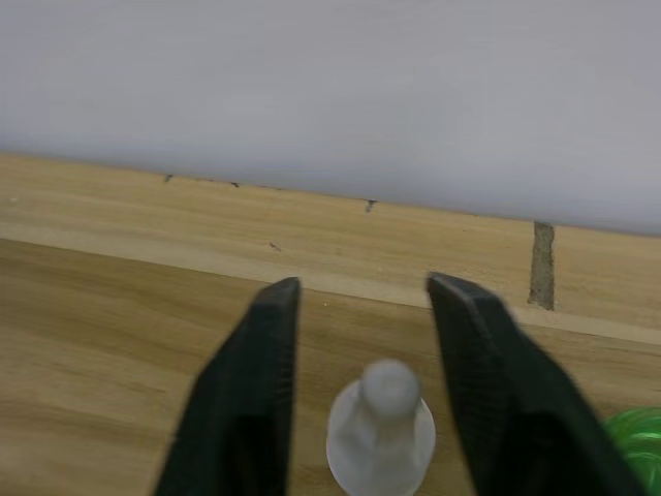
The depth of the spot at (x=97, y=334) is 14.4 centimeters.
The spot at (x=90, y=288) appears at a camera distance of 15.7 centimeters.
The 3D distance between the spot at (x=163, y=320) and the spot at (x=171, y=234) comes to 4.5 centimeters.
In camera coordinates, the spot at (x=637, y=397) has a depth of 12.7 centimeters.
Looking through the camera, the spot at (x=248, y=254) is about 16.7 centimeters away.
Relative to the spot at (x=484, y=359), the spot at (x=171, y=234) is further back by 10.9 centimeters.
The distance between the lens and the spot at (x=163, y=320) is 14.7 centimeters.
